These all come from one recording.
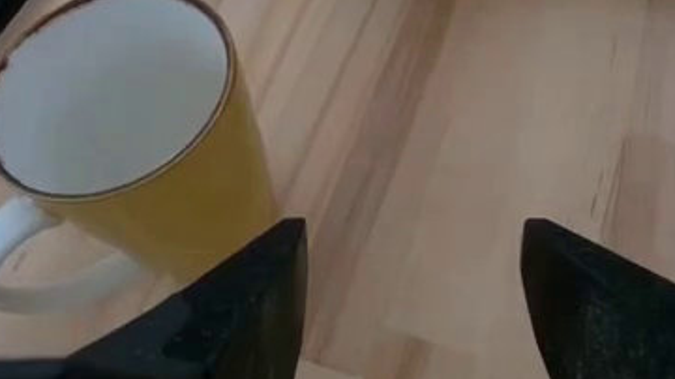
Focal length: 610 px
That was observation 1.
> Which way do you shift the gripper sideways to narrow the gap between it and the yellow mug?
left
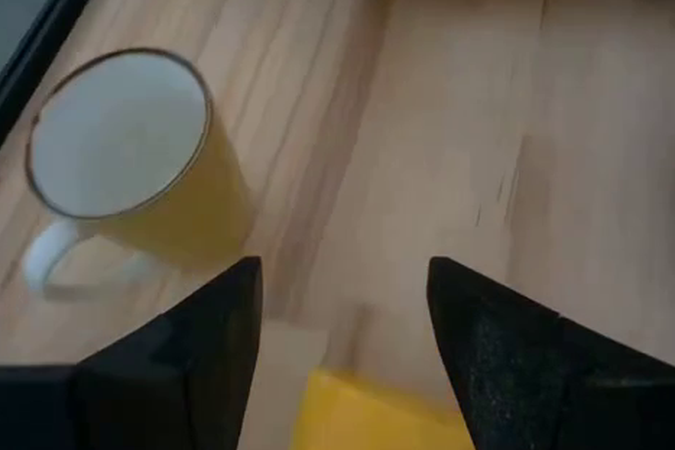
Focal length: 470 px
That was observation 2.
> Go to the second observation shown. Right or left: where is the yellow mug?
left
